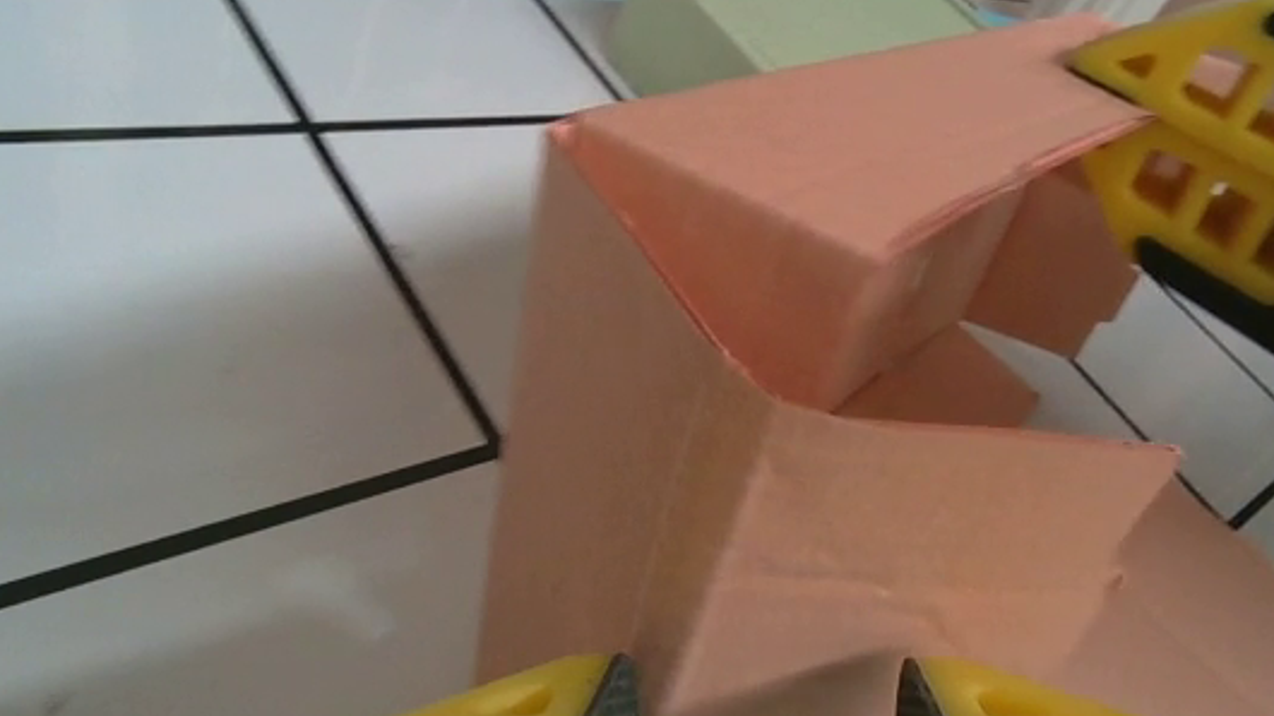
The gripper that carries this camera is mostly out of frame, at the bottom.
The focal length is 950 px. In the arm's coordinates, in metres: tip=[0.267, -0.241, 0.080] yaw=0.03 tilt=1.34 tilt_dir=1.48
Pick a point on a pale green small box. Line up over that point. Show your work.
Pale green small box: at (705, 18)
Going straight down, the gripper lands at: (767, 699)
Error right in the image ≈ -0.005 m
Error up in the image ≈ 0.226 m
Image right, in the arm's axes = (cos(yaw), sin(yaw)) = (cos(0.03), sin(0.03)) = (1.000, 0.030)
Image up, in the arm's axes = (-sin(yaw), cos(yaw)) = (-0.030, 1.000)
Move = error right * image right + error up * image up = -0.005 * (1.000, 0.030) + 0.226 * (-0.030, 1.000) = (-0.012, 0.226) m
Goal = tip + move = (0.267, -0.241) + (-0.012, 0.226) = (0.255, -0.015) m
Length of the move = sqrt((-0.012)^2 + 0.226^2) = 0.226 m
Lined up to begin with (within 0.02 m)? 0.226 >= 0.02, so no
